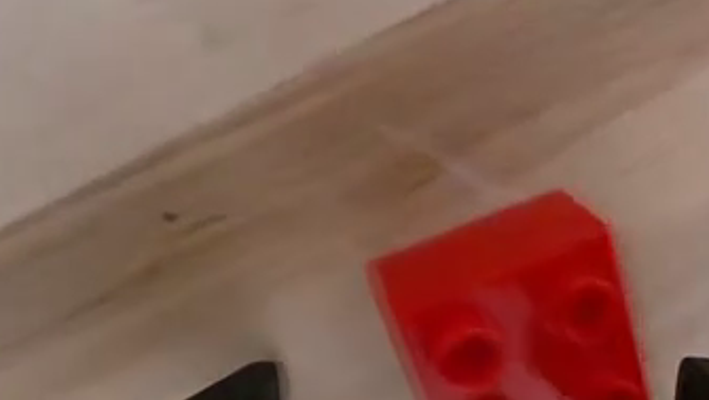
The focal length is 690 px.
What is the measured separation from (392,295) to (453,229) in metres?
0.02

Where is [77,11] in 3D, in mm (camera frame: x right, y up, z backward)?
(-35, 24, -94)

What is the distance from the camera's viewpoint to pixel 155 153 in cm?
10.0

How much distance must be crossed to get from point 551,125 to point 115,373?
79 millimetres

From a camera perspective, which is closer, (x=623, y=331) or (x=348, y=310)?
(x=623, y=331)

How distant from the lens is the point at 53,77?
0.10 m

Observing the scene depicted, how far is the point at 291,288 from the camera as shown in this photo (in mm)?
108

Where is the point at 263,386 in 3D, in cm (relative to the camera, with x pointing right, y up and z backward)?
(-1.3, -2.6, -9.5)

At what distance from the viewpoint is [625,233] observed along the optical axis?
11.1 centimetres

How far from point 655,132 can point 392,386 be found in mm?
60

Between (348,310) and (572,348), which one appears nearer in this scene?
(572,348)

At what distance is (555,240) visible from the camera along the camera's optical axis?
9.0 centimetres

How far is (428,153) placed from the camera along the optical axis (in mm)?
104

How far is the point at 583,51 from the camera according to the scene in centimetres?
10.1

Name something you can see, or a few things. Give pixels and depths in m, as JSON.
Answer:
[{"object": "red block", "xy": [532, 396], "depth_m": 0.092}]

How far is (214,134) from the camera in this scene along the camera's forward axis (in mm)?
100
